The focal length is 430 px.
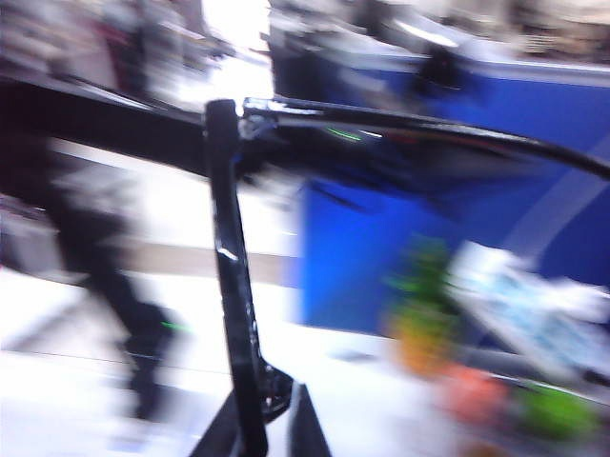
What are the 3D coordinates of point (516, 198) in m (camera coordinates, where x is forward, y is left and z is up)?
(0.640, -0.302, 0.042)

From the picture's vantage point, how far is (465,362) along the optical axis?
2.326ft

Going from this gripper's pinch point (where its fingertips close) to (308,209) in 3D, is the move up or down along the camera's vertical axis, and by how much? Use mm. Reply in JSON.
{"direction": "up", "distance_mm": 65}

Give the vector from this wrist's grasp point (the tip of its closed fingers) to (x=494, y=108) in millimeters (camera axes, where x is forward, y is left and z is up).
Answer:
(494, -258, 199)

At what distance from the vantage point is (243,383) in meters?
0.09

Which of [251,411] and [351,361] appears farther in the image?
[351,361]

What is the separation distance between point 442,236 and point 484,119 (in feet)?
0.61

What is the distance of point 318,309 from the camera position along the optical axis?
0.77 meters

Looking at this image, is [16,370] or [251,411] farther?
[16,370]

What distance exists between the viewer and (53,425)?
57.1 centimetres

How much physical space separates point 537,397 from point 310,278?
0.37 m

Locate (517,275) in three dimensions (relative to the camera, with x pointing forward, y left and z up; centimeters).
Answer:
(65.0, -30.8, -7.3)

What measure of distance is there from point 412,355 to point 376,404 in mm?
93

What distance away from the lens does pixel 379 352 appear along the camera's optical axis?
73.5cm

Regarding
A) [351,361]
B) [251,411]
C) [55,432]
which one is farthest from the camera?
[351,361]

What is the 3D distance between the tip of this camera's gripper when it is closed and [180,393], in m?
0.60

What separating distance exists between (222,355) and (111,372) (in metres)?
0.16

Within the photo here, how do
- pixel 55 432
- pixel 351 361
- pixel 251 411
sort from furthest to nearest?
pixel 351 361 > pixel 55 432 > pixel 251 411

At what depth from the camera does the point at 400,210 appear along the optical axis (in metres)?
0.67

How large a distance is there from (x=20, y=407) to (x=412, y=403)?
54.9cm

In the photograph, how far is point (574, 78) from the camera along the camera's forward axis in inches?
22.28

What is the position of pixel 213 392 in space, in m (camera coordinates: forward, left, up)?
(0.632, 0.140, -0.241)

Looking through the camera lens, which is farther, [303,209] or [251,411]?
[303,209]

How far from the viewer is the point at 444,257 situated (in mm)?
674

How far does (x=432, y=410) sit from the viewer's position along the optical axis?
631mm

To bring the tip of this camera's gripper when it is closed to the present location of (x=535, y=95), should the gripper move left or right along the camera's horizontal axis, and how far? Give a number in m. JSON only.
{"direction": "right", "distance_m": 0.307}

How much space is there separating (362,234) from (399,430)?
0.29 metres
